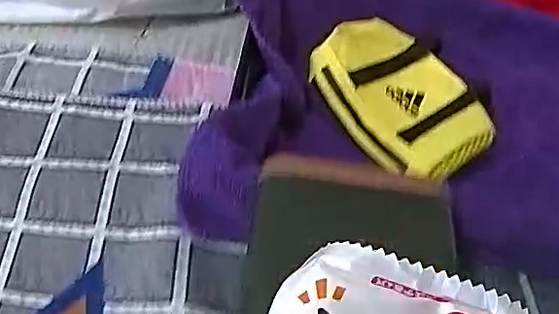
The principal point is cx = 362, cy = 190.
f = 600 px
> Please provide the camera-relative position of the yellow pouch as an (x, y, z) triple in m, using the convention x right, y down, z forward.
0.025, -0.067, 0.335
